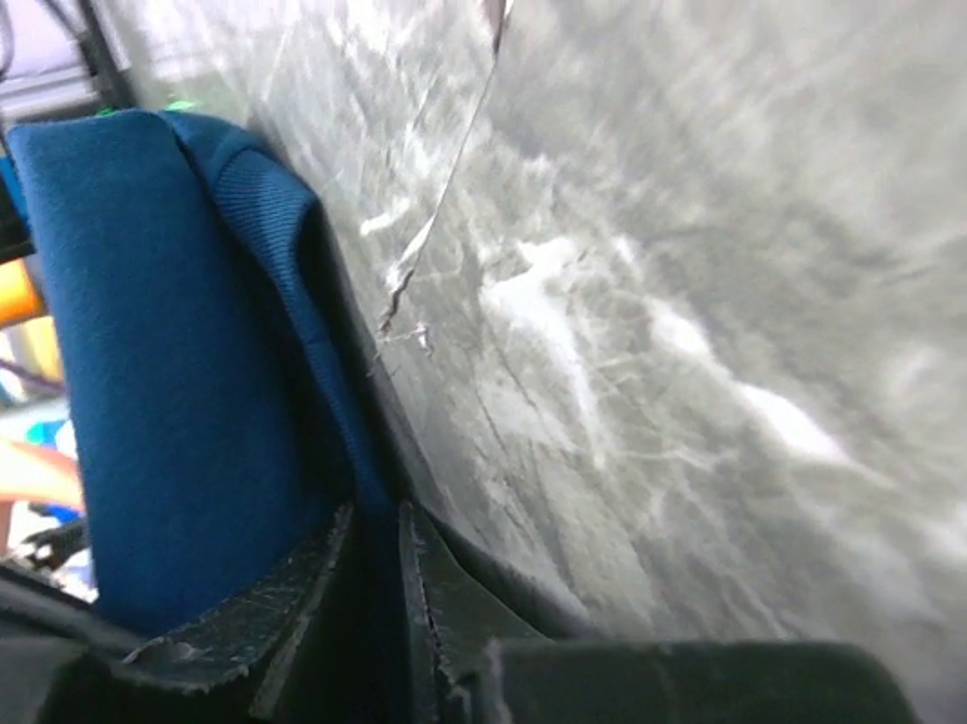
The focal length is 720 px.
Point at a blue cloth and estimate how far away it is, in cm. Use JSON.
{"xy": [222, 440], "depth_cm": 13.9}
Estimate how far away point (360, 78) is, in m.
0.095
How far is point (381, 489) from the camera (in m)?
0.146
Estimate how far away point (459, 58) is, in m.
0.070
